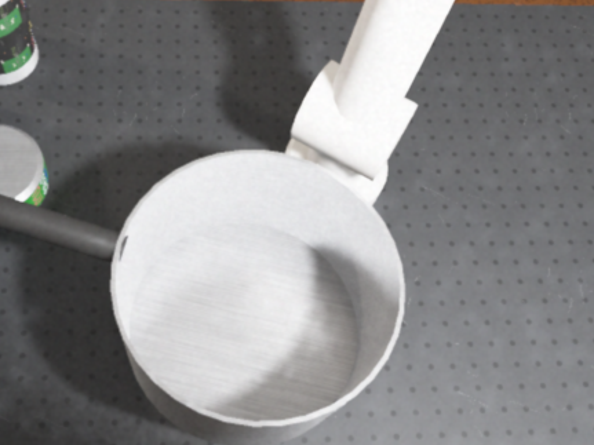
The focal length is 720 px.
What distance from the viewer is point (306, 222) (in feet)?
1.963

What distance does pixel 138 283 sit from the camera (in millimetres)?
578

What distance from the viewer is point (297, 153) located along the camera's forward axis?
24.66 inches

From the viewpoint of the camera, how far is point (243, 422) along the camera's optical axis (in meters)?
0.441

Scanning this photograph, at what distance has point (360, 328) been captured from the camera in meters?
0.590

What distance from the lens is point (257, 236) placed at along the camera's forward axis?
0.620 metres

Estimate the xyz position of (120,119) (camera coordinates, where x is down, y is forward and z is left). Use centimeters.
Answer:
(-9.6, 65.4, 16.3)

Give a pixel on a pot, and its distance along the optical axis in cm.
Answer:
(226, 287), 59.6 cm

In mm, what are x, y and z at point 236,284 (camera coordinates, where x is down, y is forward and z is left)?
(52, 598, 51)

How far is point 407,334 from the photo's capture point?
0.608 meters

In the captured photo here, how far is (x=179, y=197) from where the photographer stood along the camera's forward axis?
543 millimetres
